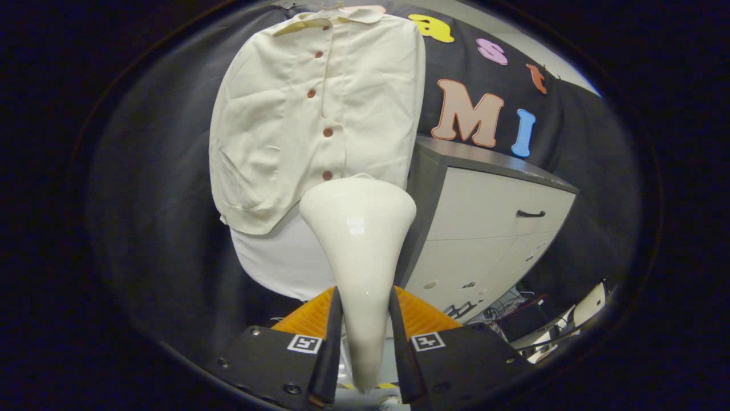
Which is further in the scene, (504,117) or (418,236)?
(504,117)

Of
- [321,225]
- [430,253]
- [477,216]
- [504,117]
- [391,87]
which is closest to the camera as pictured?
[321,225]

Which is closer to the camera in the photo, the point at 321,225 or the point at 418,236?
the point at 321,225

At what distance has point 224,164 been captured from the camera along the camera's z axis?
238mm

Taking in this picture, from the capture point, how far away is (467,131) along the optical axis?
2.010 ft

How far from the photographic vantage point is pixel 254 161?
24.8cm

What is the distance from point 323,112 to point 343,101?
3.5 centimetres

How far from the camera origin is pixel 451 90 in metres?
0.514

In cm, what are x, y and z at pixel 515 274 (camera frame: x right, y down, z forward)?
(52.3, 26.6, 46.4)

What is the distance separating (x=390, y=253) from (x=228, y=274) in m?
0.532

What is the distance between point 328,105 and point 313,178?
13.5 cm

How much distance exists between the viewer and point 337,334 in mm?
77

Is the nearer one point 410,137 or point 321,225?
point 321,225

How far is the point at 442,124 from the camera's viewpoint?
0.604 m

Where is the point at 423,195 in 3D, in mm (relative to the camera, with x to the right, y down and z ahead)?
(85, -27, 286)

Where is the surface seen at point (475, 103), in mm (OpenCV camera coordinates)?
(435, -509, 537)

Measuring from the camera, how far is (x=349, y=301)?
0.121 m

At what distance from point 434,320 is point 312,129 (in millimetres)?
292

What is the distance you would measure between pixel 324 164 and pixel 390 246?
0.604 feet

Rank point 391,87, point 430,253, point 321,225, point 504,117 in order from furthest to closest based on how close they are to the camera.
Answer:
point 504,117 → point 430,253 → point 391,87 → point 321,225

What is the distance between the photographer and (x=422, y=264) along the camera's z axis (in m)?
0.353

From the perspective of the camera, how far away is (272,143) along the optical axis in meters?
0.242

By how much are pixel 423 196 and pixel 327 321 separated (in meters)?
0.249
